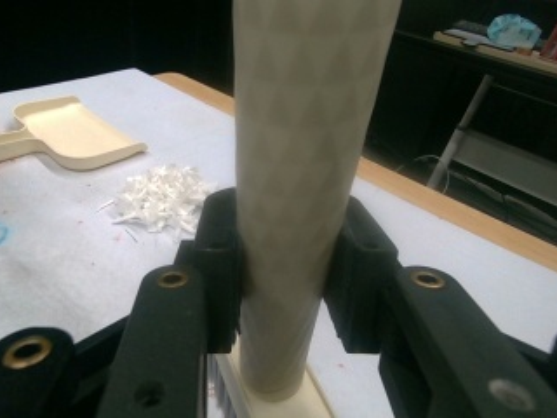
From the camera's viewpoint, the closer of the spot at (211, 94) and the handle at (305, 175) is the handle at (305, 175).
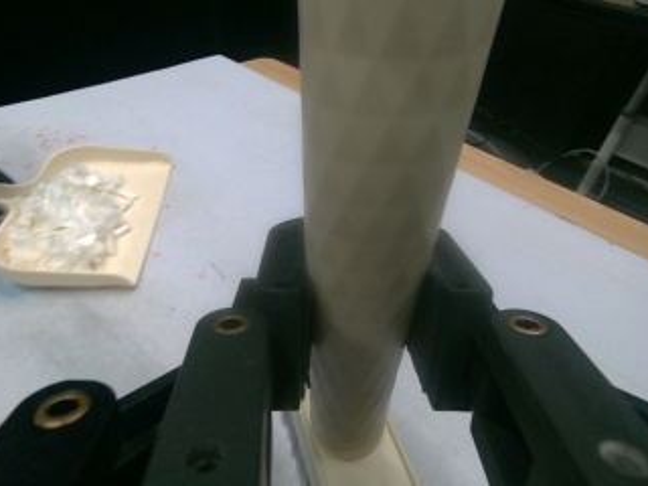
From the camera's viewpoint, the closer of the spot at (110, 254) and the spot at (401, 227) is the spot at (401, 227).
